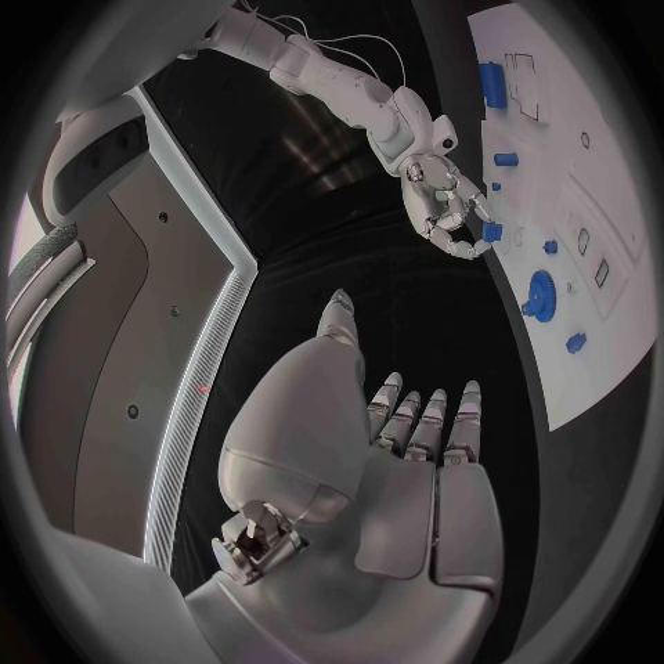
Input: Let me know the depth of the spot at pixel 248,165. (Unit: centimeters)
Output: 105.3
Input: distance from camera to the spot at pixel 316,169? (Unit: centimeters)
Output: 105.4
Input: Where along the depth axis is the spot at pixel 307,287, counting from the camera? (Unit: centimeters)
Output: 112.1
